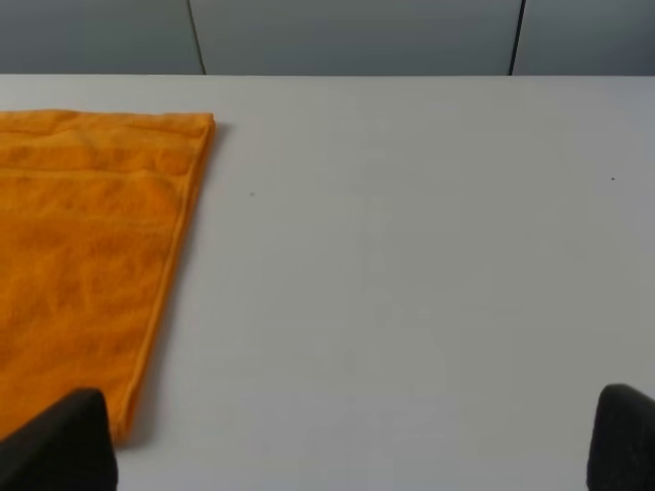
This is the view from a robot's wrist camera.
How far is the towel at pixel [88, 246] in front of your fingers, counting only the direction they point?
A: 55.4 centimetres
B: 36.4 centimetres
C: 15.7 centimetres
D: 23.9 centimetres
B
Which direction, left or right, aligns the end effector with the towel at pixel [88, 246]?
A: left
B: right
A
